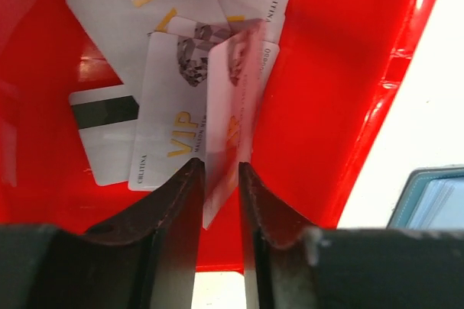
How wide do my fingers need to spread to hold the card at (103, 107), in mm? Around 27 mm.
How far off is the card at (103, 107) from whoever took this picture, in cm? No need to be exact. Around 15 cm.
